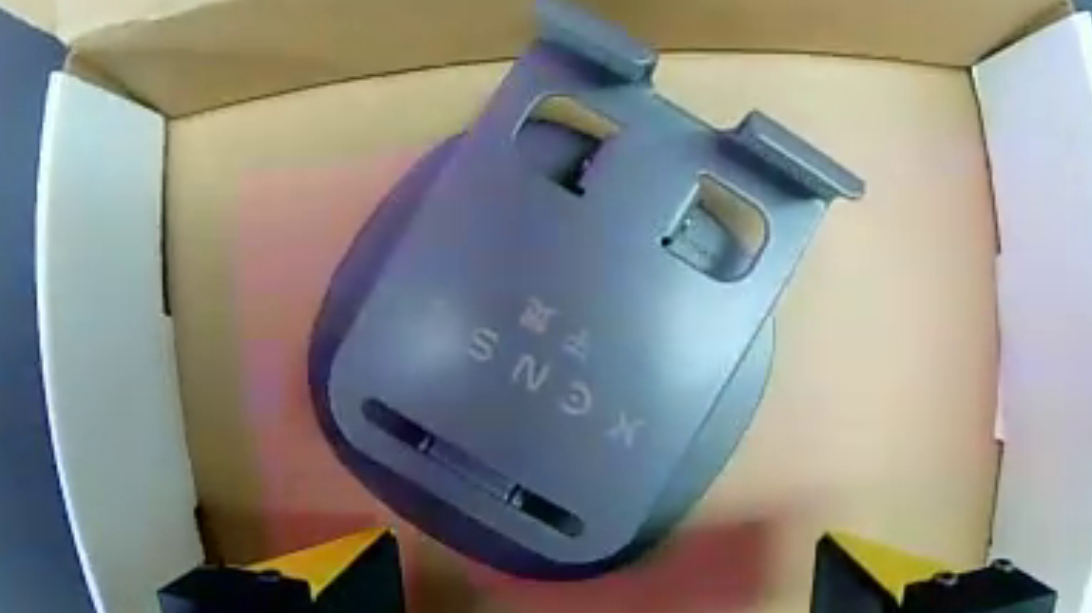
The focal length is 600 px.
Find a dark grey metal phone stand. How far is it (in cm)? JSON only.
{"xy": [551, 343], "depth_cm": 8.9}
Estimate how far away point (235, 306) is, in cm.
10.7
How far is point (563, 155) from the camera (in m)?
0.10
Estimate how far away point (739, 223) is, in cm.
10.4
